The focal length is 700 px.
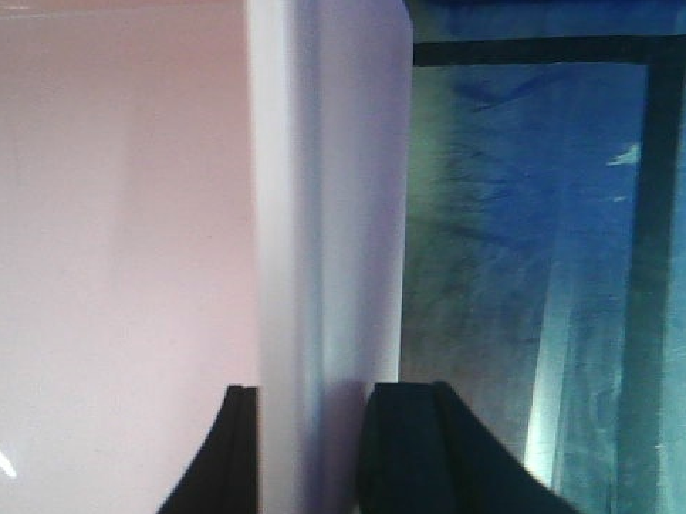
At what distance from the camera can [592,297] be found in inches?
11.87

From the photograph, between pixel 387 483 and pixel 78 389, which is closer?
pixel 387 483

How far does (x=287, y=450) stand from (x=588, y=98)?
12.36 inches

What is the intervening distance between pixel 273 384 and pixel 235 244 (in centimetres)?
11.2

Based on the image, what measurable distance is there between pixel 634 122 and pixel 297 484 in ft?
1.006

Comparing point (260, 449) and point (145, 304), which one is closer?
point (260, 449)

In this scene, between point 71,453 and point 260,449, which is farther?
point 71,453

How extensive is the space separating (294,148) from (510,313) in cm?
24.5

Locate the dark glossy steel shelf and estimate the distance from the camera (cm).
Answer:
(564, 256), 31.3 cm

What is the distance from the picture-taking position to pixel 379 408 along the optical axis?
9.9cm

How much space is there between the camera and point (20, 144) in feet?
0.658

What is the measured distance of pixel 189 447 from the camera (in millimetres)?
190

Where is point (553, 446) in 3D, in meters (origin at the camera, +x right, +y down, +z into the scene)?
(0.083, 0.075, 0.282)

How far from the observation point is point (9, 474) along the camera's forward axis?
0.202 meters

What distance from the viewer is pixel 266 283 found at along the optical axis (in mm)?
79

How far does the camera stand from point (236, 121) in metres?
0.194

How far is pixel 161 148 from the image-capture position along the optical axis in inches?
7.49

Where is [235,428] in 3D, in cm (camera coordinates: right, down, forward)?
(-1.4, 2.2, 9.1)
